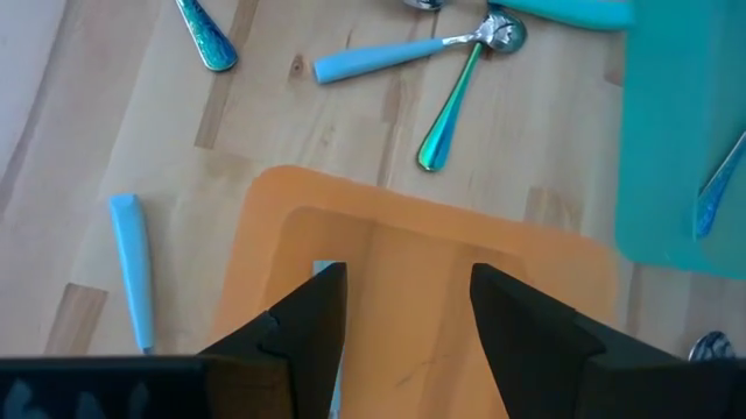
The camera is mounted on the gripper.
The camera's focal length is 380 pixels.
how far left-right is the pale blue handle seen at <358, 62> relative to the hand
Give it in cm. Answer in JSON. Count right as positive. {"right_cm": -2.2}
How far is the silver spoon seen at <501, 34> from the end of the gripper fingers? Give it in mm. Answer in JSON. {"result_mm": 224}
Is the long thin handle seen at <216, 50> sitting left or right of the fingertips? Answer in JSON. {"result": "left"}
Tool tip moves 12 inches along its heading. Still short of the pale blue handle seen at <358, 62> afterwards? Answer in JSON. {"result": false}
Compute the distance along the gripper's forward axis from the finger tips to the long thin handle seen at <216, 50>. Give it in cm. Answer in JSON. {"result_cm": 16.0}
